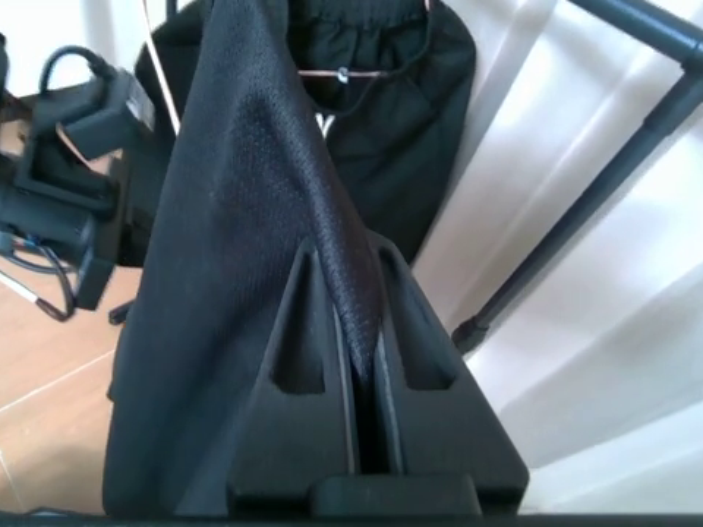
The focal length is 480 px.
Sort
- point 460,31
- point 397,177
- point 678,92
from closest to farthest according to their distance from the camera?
1. point 678,92
2. point 460,31
3. point 397,177

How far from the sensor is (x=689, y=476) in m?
0.701

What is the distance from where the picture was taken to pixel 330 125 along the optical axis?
0.623 m

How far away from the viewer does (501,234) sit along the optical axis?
80.5cm

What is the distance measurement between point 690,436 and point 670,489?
126mm

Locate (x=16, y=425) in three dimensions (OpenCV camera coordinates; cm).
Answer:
(-76.9, 37.3, 100.6)

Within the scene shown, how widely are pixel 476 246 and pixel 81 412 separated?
0.975 meters

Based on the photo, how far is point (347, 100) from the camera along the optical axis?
0.625 metres

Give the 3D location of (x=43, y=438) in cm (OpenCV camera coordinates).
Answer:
(-70.5, 40.1, 100.8)

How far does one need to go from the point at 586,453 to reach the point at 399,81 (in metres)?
0.655

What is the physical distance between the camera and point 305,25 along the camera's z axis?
22.23 inches

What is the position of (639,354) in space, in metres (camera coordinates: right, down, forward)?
(0.408, 0.131, 0.702)

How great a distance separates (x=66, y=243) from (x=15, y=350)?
3.511 ft

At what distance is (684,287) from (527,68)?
34.9 centimetres

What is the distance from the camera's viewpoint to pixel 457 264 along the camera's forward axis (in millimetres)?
873

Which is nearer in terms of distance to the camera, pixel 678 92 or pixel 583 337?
pixel 678 92

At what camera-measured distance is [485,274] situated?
0.867 metres

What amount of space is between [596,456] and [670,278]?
0.320 meters

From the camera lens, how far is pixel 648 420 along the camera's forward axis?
685mm

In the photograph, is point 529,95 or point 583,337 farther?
point 583,337

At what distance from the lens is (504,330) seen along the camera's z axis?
84.3 cm

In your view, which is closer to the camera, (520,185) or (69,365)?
(520,185)

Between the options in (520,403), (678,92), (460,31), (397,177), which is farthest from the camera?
(520,403)
